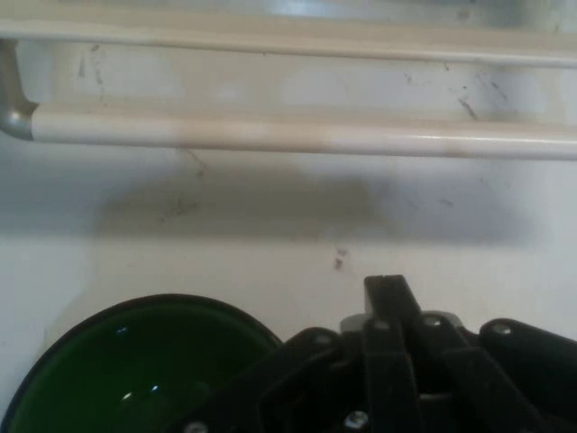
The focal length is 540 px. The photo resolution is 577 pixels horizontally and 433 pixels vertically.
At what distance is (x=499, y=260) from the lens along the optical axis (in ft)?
1.251

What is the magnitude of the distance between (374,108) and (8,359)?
0.989 feet

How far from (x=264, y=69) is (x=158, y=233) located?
6.08 inches

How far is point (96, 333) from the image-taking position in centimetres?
28.5

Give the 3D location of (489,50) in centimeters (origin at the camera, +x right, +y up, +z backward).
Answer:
(9.6, 8.0, -26.5)

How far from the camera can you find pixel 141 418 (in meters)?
0.304

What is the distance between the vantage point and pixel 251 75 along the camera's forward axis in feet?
1.384

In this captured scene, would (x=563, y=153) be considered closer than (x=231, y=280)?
Yes

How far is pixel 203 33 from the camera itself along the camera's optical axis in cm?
25.7

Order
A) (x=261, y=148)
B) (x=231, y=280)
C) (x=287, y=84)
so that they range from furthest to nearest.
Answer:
(x=287, y=84)
(x=231, y=280)
(x=261, y=148)

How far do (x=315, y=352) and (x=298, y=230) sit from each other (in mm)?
252

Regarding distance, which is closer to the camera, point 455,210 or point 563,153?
point 563,153

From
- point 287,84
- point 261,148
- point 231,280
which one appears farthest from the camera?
point 287,84

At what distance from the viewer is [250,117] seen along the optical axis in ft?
0.863

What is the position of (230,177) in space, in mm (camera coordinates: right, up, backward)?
(-42, 27, -387)

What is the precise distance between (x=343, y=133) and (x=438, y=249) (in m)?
0.154

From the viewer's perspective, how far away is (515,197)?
0.402 m

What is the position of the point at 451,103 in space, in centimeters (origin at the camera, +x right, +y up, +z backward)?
(12.7, 8.8, -42.8)

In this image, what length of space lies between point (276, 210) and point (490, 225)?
0.503 feet

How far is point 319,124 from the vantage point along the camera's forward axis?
26.3 cm

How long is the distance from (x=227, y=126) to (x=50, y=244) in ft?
0.558

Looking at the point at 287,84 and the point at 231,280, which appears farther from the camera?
the point at 287,84

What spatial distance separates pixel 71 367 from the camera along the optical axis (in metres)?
0.283
